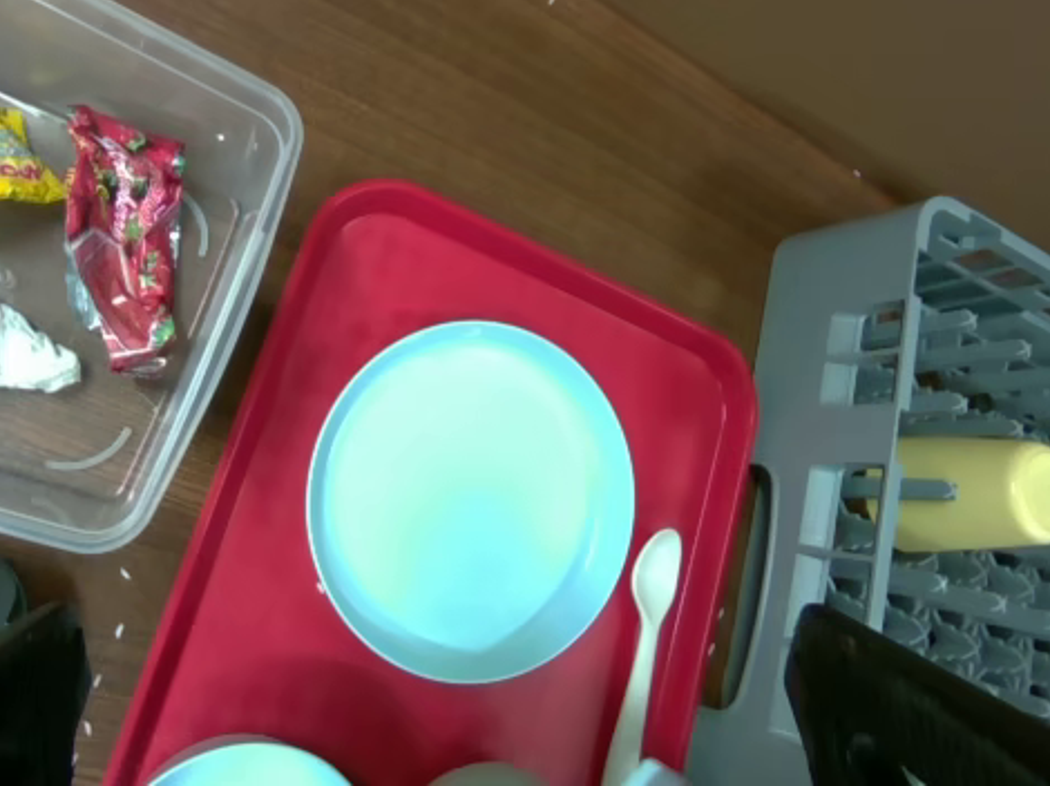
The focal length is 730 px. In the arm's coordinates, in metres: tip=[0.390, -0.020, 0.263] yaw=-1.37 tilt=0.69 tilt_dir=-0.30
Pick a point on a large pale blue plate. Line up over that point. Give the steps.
Large pale blue plate: at (470, 476)
Where the gripper would land: (232, 525)
Error right in the picture ≈ 0.123 m
Error up in the picture ≈ 0.025 m
Picture right, in the arm's axes = (cos(yaw), sin(yaw)) = (cos(-1.37), sin(-1.37)) = (0.199, -0.980)
Picture up, in the arm's axes = (-sin(yaw), cos(yaw)) = (0.980, 0.199)
Move = error right × picture right + error up × picture up = 0.123 × (0.199, -0.980) + 0.025 × (0.980, 0.199) = (0.049, -0.116) m
New position = tip + move = (0.390, -0.020) + (0.049, -0.116) = (0.439, -0.136) m
Distance to move = √(0.049² + (-0.116)²) = 0.126 m
Lined up already (within 0.02 m)? 0.126 ≥ 0.02, so no
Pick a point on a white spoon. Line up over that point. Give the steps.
White spoon: at (657, 561)
Where the gripper would land: (232, 525)
Error right in the picture ≈ 0.241 m
Error up in the picture ≈ -0.025 m
Picture right, in the arm's axes = (cos(yaw), sin(yaw)) = (cos(-1.37), sin(-1.37)) = (0.199, -0.980)
Picture up, in the arm's axes = (-sin(yaw), cos(yaw)) = (0.980, 0.199)
Move = error right × picture right + error up × picture up = 0.241 × (0.199, -0.980) + (-0.025) × (0.980, 0.199) = (0.023, -0.241) m
New position = tip + move = (0.390, -0.020) + (0.023, -0.241) = (0.413, -0.261) m
Distance to move = √(0.023² + (-0.241)²) = 0.242 m
Lined up already (within 0.02 m)? 0.242 ≥ 0.02, so no
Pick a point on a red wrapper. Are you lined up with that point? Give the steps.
Red wrapper: at (126, 184)
Where the gripper would land: (232, 525)
Error right in the picture ≈ -0.056 m
Error up in the picture ≈ 0.154 m
Picture right, in the arm's axes = (cos(yaw), sin(yaw)) = (cos(-1.37), sin(-1.37)) = (0.199, -0.980)
Picture up, in the arm's axes = (-sin(yaw), cos(yaw)) = (0.980, 0.199)
Move = error right × picture right + error up × picture up = -0.056 × (0.199, -0.980) + 0.154 × (0.980, 0.199) = (0.140, 0.086) m
New position = tip + move = (0.390, -0.020) + (0.140, 0.086) = (0.530, 0.066) m
Distance to move = √(0.140² + 0.086²) = 0.164 m
Lined up (within 0.02 m)? 0.164 ≥ 0.02, so no
